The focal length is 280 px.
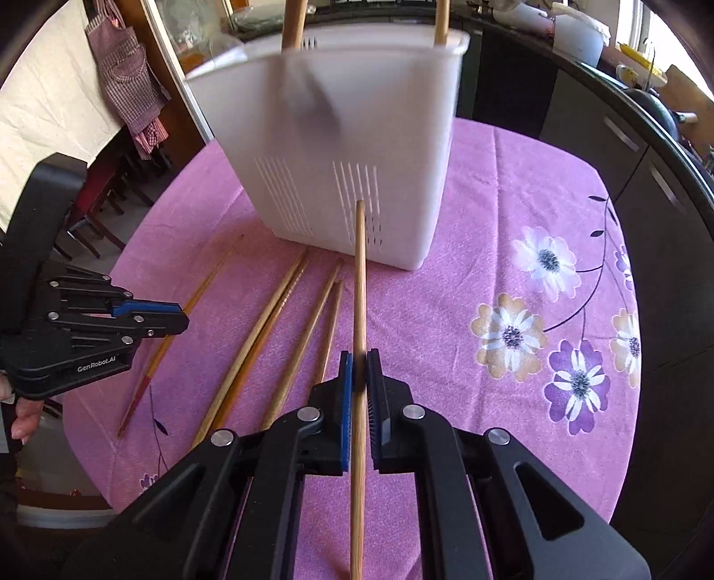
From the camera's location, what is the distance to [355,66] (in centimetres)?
7.6

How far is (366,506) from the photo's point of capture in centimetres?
13.6

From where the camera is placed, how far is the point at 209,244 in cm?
24.6

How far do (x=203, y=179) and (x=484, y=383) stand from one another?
38.7 centimetres

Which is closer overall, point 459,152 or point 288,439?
point 288,439

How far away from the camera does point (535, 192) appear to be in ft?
0.76

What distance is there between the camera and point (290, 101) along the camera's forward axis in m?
0.10

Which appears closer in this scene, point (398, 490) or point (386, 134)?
point (386, 134)

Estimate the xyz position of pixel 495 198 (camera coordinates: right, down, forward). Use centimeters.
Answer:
(13.7, -9.4, 23.2)

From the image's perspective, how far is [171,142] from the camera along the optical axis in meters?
1.00

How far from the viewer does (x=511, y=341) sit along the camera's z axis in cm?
17.1

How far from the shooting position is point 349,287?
0.21m

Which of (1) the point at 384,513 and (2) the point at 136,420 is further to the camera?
(2) the point at 136,420

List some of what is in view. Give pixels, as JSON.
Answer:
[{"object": "pale plain wooden chopstick", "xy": [359, 277]}]

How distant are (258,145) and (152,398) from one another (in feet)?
0.72

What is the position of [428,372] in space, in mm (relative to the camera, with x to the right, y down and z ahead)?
(48, 51, 171)

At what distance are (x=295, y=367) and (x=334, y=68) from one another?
174 millimetres

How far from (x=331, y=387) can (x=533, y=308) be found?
16.8cm
